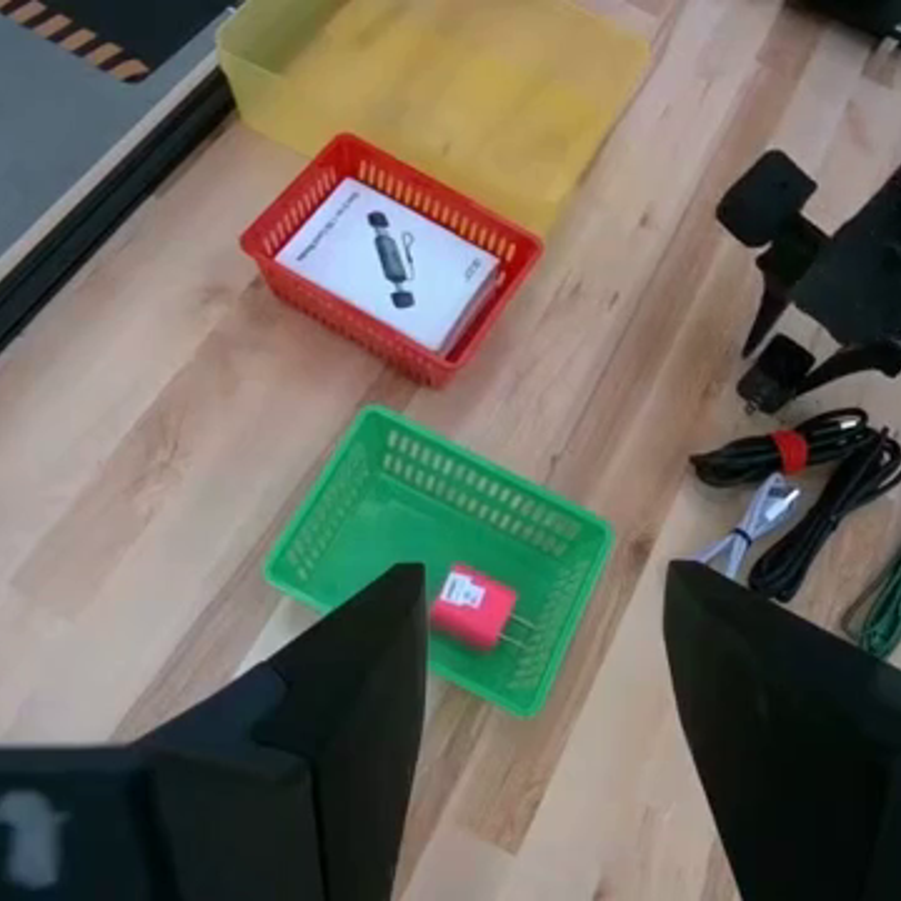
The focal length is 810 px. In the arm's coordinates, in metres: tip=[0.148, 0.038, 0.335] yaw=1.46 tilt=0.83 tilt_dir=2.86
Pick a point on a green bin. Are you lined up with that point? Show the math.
Green bin: pixel (411, 501)
Going straight down, the gripper lands at: (385, 793)
Gap right in the image ≈ 0.007 m
Gap up in the image ≈ 0.161 m
Image right, in the arm's axes = (cos(yaw), sin(yaw)) = (cos(1.46), sin(1.46)) = (0.111, 0.994)
Image up, in the arm's axes = (-sin(yaw), cos(yaw)) = (-0.994, 0.111)
Move = gap right × image right + gap up × image up = 0.007 × (0.111, 0.994) + 0.161 × (-0.994, 0.111) = (-0.159, 0.025) m
Goal = tip + move = (0.148, 0.038) + (-0.159, 0.025) = (-0.011, 0.063) m
Distance to move = √((-0.159)² + 0.025²) = 0.161 m
Lined up (within 0.02 m)? 0.161 ≥ 0.02, so no
